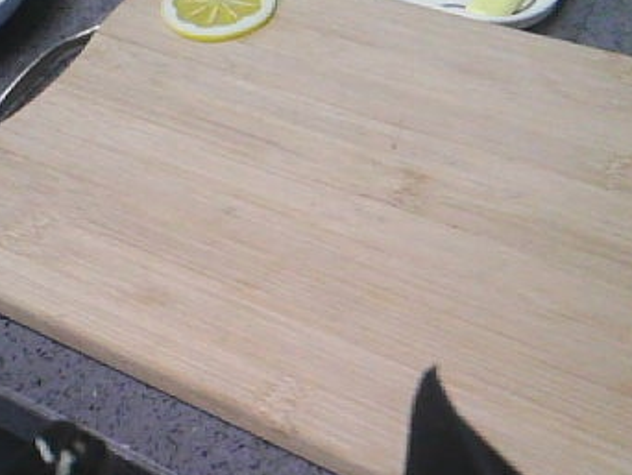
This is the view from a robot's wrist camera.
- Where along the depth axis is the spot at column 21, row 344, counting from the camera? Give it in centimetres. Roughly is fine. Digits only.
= 35
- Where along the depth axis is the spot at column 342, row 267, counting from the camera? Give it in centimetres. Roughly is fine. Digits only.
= 36
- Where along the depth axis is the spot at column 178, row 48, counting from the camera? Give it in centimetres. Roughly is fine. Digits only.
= 44
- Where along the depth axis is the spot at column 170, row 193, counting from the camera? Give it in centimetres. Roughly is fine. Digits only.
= 38
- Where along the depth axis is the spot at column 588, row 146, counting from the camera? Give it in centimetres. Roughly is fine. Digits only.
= 40
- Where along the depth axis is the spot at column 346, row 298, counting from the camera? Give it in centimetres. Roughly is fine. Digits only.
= 35
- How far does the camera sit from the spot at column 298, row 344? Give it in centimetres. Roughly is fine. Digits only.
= 33
